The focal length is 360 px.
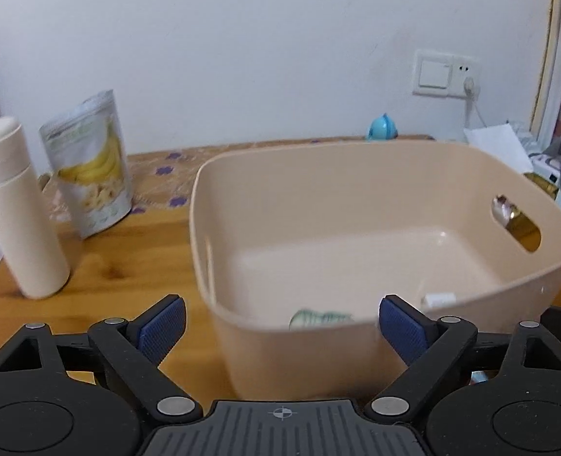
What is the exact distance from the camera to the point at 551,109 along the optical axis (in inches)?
26.46

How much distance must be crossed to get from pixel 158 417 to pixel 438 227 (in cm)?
39.7

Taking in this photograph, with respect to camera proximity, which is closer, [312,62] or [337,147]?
[337,147]

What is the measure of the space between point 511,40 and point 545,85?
0.540ft

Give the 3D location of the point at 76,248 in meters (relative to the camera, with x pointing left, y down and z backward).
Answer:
(0.243, 0.026, -0.385)

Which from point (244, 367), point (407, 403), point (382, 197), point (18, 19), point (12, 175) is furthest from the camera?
point (18, 19)

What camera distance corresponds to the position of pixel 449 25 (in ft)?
1.859

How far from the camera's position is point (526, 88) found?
678 millimetres

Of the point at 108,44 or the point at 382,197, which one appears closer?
the point at 382,197

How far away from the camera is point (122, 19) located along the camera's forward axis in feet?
1.516

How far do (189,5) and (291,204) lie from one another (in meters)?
0.375

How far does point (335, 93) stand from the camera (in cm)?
61.2

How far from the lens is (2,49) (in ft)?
1.391

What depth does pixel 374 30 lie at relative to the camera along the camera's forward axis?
1.823 ft

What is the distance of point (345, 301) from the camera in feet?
1.072

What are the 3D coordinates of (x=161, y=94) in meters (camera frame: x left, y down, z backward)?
(0.197, -0.220, -0.550)

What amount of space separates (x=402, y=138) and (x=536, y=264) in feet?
1.468

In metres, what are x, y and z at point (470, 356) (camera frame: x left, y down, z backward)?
(-0.052, 0.036, -0.085)

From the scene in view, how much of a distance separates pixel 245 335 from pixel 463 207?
310mm

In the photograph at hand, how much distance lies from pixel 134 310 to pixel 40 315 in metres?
0.105

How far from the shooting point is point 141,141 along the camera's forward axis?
1.934 ft

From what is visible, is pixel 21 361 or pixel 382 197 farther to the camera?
pixel 382 197

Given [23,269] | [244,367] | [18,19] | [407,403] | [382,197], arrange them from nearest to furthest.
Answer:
[407,403] → [244,367] → [23,269] → [382,197] → [18,19]
